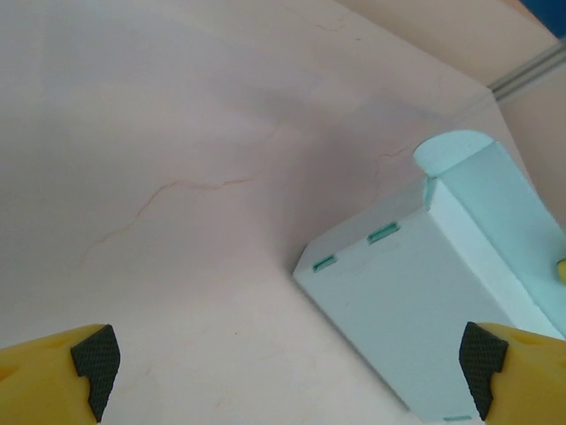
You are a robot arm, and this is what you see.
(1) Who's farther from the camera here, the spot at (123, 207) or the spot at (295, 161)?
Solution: The spot at (295, 161).
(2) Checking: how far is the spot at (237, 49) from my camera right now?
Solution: 303 millimeters.
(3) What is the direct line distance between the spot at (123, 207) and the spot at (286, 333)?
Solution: 127 millimeters.
